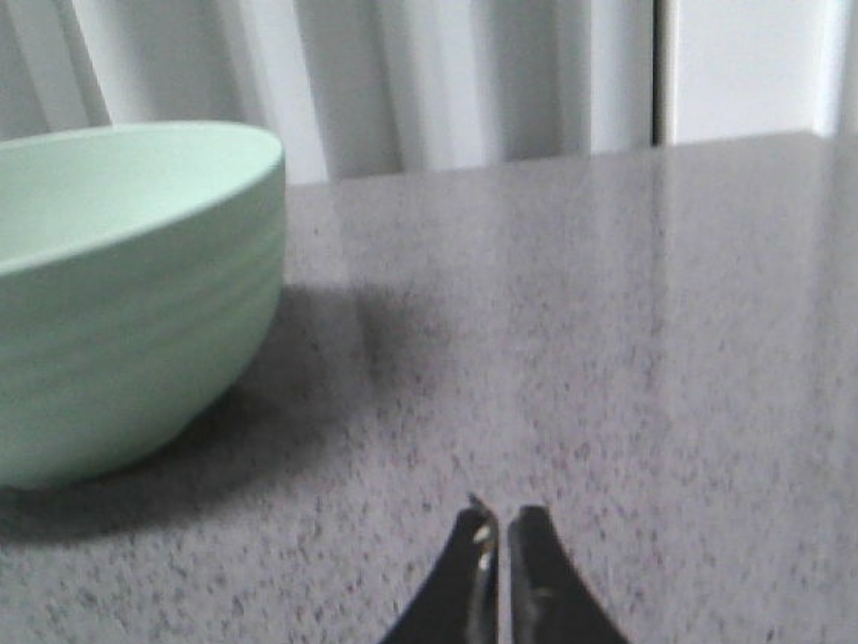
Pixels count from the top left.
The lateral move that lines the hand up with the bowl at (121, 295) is 4.1 in to the left.
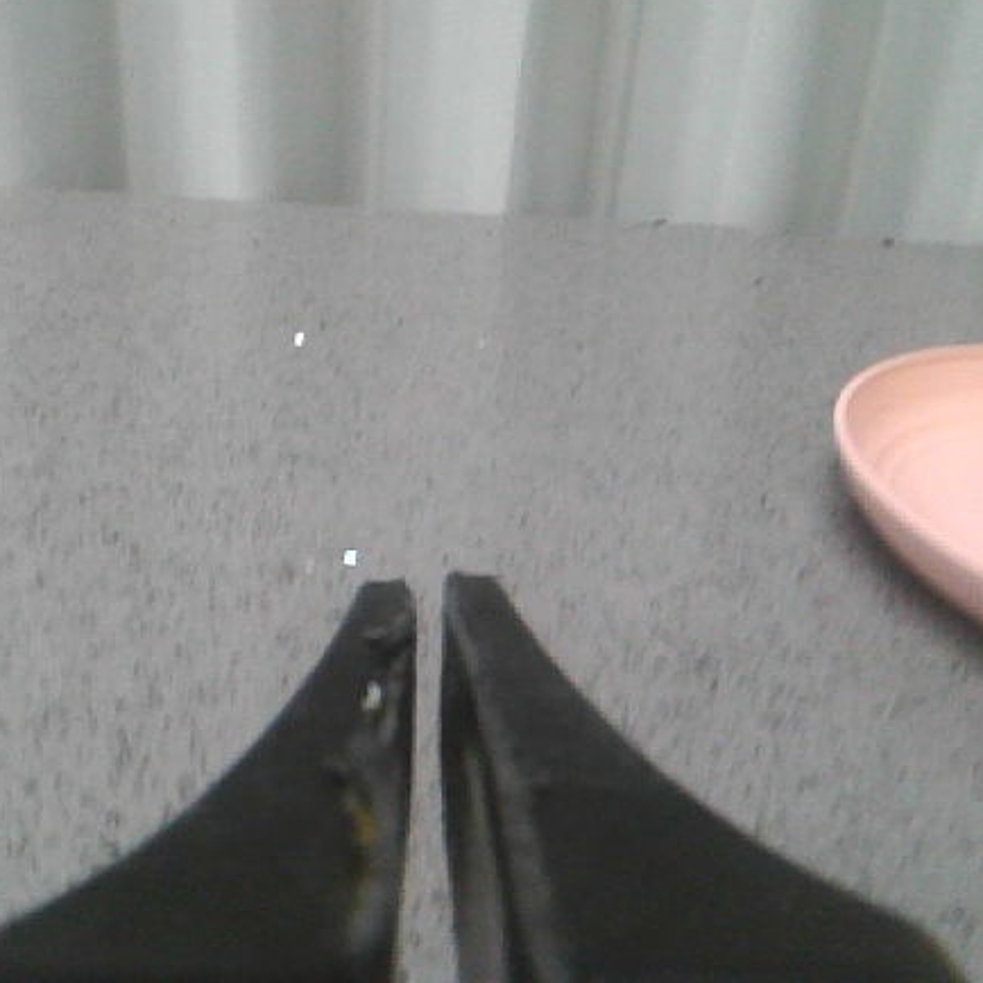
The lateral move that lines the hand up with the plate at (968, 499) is 6.8 in to the right.
